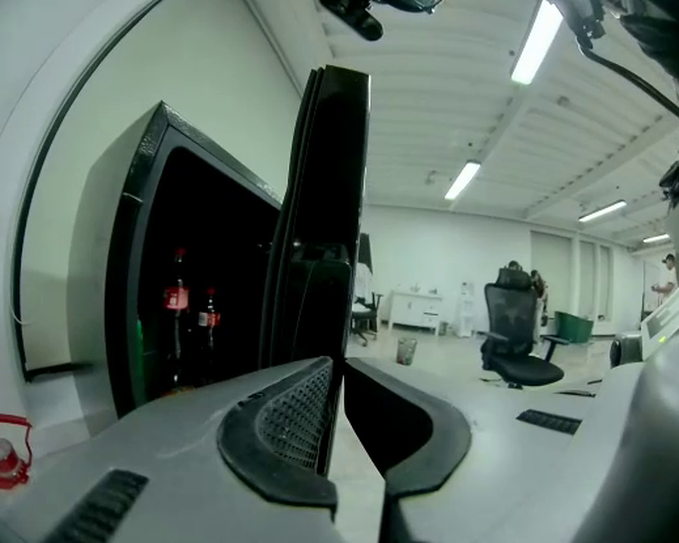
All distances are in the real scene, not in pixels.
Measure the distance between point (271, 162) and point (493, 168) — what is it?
3.37m

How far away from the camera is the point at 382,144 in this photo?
8.286 feet

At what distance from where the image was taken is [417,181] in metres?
3.44

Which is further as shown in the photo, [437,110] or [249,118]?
[437,110]

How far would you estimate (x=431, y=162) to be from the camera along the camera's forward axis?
2804mm

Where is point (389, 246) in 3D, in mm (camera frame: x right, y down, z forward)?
(1068, -529, 4141)

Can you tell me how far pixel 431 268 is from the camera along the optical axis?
154.74 inches

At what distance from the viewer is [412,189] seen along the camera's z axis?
376.1cm

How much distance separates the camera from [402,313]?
3779mm

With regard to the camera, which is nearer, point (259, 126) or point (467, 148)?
point (259, 126)

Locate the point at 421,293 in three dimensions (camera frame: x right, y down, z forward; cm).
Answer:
(164.8, 45.2, 379.2)

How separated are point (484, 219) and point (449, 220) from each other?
34.61 inches

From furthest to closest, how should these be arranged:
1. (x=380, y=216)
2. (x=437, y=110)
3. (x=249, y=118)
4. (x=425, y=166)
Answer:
(x=380, y=216), (x=425, y=166), (x=437, y=110), (x=249, y=118)

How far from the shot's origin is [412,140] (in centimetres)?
235.0

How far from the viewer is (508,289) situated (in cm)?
144.8

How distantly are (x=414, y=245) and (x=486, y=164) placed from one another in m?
2.07

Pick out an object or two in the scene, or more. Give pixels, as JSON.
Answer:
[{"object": "door", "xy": [331, 189]}]

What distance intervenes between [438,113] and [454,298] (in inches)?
131.77
